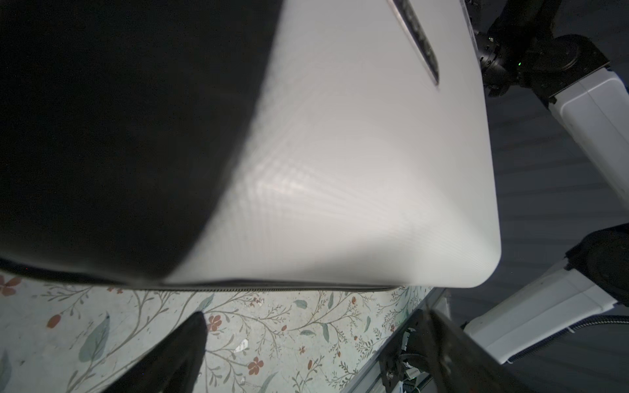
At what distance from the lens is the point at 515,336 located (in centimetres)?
32.3

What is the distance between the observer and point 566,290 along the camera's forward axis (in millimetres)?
285

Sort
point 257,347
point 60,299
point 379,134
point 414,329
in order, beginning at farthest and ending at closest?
point 414,329, point 257,347, point 60,299, point 379,134

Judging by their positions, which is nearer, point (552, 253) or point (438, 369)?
point (438, 369)

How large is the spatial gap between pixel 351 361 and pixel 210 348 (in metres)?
0.245

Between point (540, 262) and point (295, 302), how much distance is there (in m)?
0.630

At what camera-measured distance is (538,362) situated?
0.562 meters

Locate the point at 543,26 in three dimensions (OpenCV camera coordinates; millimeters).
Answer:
(329, -228, 314)

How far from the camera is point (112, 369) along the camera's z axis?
0.176 metres

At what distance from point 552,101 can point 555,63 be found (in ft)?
0.148

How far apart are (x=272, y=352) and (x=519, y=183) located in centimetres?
66.8

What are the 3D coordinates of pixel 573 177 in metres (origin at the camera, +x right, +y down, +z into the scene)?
(0.578, -0.039, 0.487)

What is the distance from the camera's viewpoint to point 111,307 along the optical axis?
0.586 ft

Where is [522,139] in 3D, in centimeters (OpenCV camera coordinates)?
(51.4, -13.1, 54.1)

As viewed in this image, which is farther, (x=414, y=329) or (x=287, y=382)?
(x=414, y=329)

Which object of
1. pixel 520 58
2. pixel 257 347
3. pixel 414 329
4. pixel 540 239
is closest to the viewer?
pixel 257 347

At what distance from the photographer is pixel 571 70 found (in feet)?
0.936

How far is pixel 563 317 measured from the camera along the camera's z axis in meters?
0.288

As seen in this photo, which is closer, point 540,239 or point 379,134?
point 379,134

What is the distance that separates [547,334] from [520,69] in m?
0.352

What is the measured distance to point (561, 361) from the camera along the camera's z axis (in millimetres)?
531

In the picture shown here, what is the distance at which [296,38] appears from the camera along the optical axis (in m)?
0.049

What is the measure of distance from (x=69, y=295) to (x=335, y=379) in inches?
13.18
